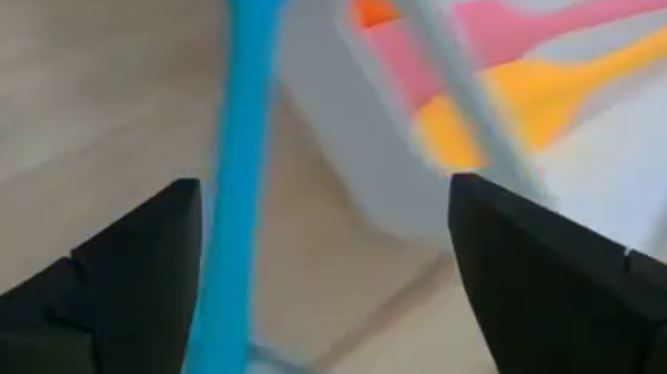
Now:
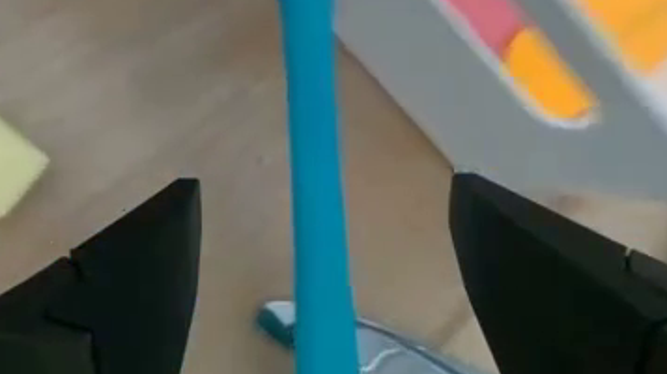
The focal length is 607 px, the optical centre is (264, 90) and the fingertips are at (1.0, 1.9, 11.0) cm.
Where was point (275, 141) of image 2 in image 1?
[202, 151]
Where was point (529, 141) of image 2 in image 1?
[425, 186]
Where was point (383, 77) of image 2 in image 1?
[310, 117]
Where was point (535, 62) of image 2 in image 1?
[445, 127]
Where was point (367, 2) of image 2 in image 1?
[305, 44]
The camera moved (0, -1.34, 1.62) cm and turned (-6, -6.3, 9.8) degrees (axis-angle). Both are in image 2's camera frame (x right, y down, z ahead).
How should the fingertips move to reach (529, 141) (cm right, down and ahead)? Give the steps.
Same point in image 1: (425, 186)
Lens distortion: small
With the camera's turn undone = (425, 186) rotated by (6, 6.3, -9.8) degrees = (506, 89)
Parallax in y = 89 - 141 = -52 px
Pixels from centre = 89 - 90 = -1 px
Depth = (focal length · move down - pixels from centre · move ahead) / parallax = (607 · (-1.34) - (-1) · 1.62) / (-52) = (-813.38 - (-1.62)) / (-52) = -811.76 / (-52) = 15.6 cm
Right of the camera = (x - centre x) · depth / focal length = (529 - 264) · 15.6 / 607 = 6.8 cm
Down from the camera = (y - centre y) · depth / focal length = (141 - 90) · 15.6 / 607 = 1.3 cm
From the fingertips = (right, down, depth) - fingertips = (6.8, 1.3, 15.6) - (1.0, 1.9, 11.0) = (5.8, -0.6, 4.6) cm
Between the fingers? no
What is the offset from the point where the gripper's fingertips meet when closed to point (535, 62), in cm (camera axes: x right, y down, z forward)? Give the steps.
Same point in image 1: (445, 127)
Lens distortion: small
With the camera's turn undone = (445, 127) rotated by (6, 6.3, -9.8) degrees = (519, 25)
Parallax in y = 25 - 62 = -37 px
Pixels from centre = 25 - 90 = -65 px
Depth = (focal length · move down - pixels from centre · move ahead) / parallax = (607 · (-1.34) - (-65) · 1.62) / (-37) = (-813.38 - (-105.3)) / (-37) = -708.08 / (-37) = 19.1 cm
Right of the camera = (x - centre x) · depth / focal length = (535 - 264) · 19.1 / 607 = 8.5 cm
Down from the camera = (y - centre y) · depth / focal length = (62 - 90) · 19.1 / 607 = -0.9 cm
From the fingertips = (right, down, depth) - fingertips = (8.5, -0.9, 19.1) - (1.0, 1.9, 11.0) = (7.5, -2.8, 8.1) cm
Between the fingers? no
